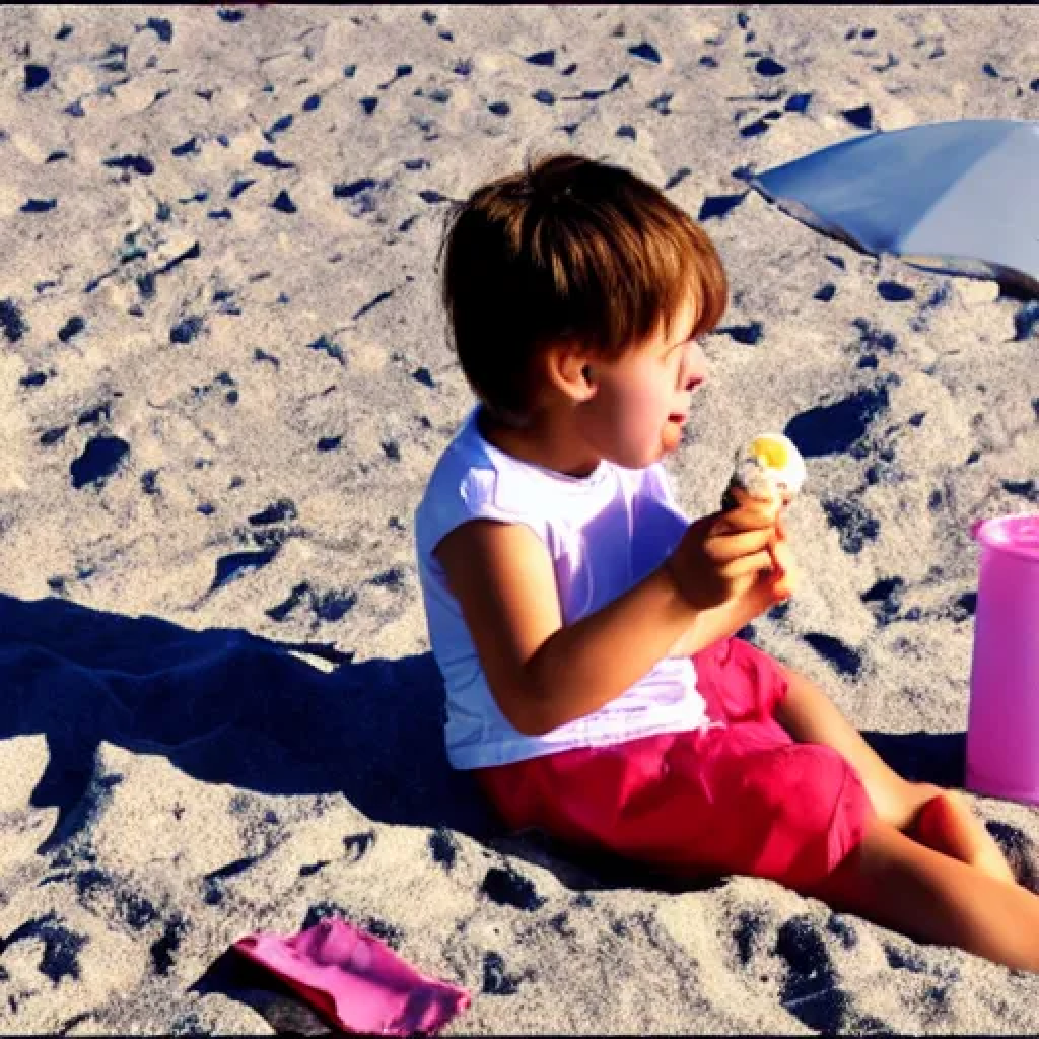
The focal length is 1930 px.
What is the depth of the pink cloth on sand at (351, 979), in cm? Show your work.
Opposite edges: (259, 932), (433, 1034)
Real size ≈ 22.0 cm
Size in pixels = √((433 − 259)² + (1034 − 932)²) = 202 px
Depth = focal length × real size / size in pixels = 1930 × 22.0 / 202 = 210.2 cm
